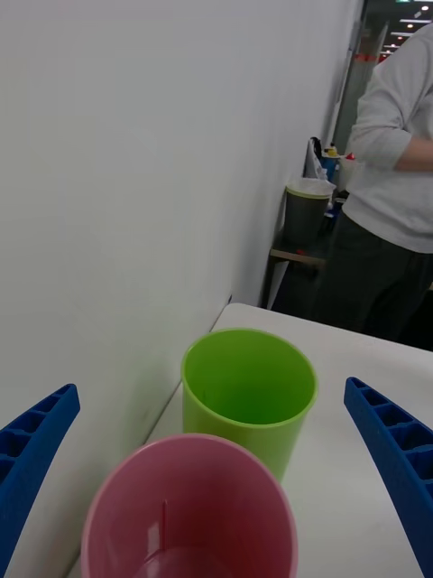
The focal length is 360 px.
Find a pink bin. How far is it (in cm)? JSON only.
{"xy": [182, 507], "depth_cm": 39.1}
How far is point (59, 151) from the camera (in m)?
0.26
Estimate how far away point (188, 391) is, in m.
0.39
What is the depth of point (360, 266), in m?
1.16
